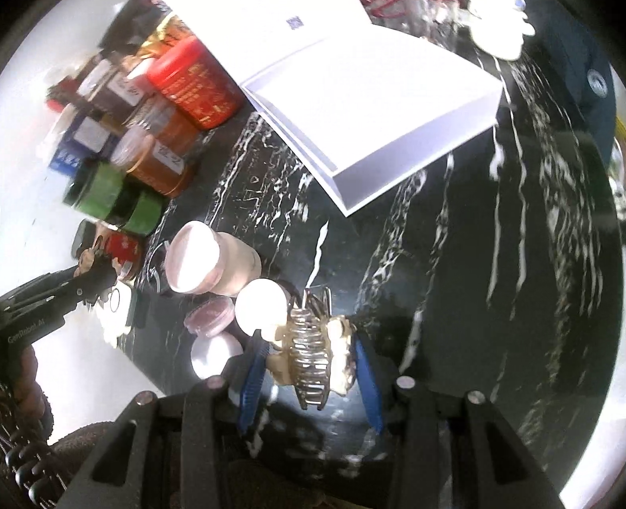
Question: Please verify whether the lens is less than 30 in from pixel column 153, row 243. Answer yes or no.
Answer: Yes.

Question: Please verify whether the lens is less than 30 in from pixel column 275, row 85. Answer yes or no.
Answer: Yes.

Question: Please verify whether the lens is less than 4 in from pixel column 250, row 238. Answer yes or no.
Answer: No.

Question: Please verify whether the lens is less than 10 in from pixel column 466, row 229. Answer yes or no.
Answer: Yes.

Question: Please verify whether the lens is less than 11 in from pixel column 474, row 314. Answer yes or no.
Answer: Yes.

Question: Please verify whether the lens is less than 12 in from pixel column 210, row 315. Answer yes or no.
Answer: Yes.

